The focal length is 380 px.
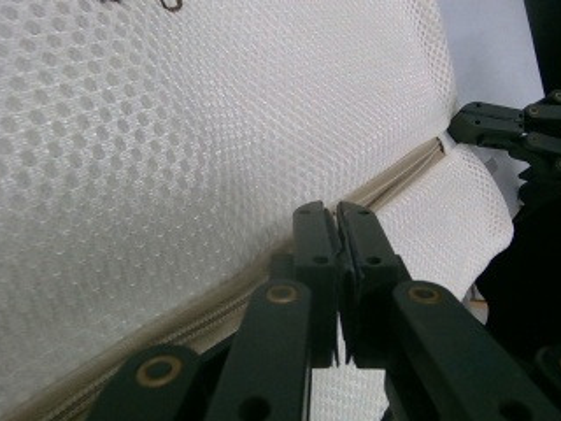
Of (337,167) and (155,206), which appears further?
(337,167)

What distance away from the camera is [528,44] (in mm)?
372

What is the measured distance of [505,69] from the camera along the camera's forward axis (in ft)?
1.088

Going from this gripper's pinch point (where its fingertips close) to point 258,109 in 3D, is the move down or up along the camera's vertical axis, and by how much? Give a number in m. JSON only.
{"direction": "up", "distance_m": 0.044}

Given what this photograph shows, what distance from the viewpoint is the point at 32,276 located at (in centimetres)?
9.1

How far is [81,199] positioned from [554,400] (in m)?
0.105

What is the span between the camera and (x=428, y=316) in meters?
0.064

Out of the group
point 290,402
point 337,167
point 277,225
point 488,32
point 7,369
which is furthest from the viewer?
point 488,32

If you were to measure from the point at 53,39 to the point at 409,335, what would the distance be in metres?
0.107

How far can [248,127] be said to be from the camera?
0.444 feet

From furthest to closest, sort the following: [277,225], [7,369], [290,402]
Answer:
[277,225], [7,369], [290,402]

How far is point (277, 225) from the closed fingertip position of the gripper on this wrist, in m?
0.019

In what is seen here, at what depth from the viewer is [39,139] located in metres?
0.094

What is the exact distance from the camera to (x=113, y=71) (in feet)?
0.344

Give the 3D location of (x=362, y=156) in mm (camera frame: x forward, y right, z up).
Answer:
(174, 38, 25)

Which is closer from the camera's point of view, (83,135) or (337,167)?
(83,135)

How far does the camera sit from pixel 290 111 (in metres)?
0.150

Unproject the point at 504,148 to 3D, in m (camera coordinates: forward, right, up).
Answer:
(0.234, 0.141, 0.039)

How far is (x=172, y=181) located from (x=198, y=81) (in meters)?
0.035

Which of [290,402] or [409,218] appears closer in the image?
[290,402]

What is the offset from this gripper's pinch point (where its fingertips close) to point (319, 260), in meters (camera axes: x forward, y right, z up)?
(-0.031, -0.005, -0.003)

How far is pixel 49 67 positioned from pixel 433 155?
194mm

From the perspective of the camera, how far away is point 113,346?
87mm

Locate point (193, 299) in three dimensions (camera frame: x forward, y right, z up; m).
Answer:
(0.096, -0.022, -0.022)

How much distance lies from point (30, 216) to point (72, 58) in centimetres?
4.2

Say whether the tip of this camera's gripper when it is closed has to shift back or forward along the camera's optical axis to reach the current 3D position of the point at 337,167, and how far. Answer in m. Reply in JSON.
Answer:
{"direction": "forward", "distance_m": 0.049}

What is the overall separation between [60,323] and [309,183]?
0.307ft
